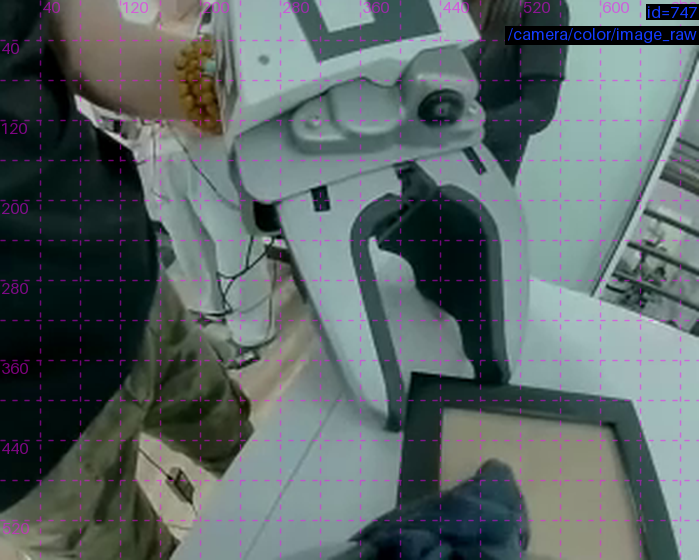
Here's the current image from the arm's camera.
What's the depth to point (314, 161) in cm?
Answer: 13.3
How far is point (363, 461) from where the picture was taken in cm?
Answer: 13.0
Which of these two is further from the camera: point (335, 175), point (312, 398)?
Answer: point (312, 398)
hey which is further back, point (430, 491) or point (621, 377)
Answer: point (621, 377)
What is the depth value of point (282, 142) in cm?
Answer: 13.2
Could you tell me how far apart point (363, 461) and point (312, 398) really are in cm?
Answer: 4.2
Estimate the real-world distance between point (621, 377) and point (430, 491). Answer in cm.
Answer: 14.1
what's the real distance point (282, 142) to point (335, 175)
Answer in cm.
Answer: 2.3
